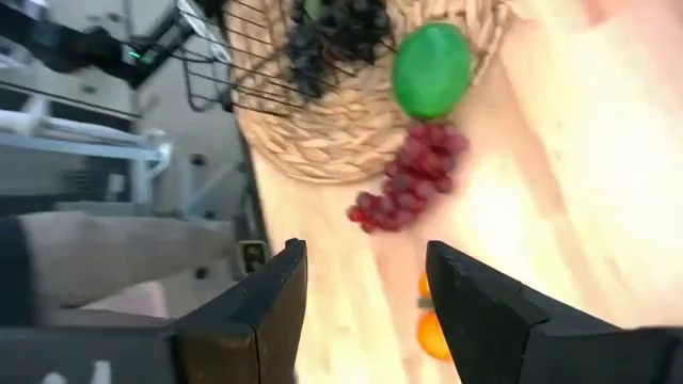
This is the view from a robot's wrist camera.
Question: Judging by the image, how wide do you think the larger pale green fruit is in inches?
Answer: Approximately 2.5 inches.

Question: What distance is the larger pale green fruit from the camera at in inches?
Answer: Approximately 11.3 inches.

